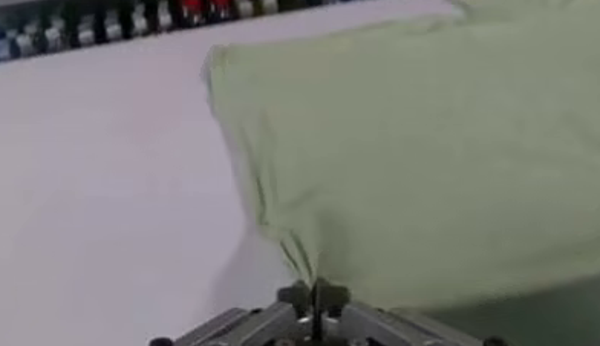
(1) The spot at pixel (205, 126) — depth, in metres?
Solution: About 0.486 metres
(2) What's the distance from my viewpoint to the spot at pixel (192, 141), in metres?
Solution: About 0.468 metres
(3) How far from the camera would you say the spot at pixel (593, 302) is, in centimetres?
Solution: About 30.4 centimetres
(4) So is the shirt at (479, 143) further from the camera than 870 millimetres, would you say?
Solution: No
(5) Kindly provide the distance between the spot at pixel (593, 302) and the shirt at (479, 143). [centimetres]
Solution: About 15.9 centimetres
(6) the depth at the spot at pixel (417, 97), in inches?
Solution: About 19.4 inches
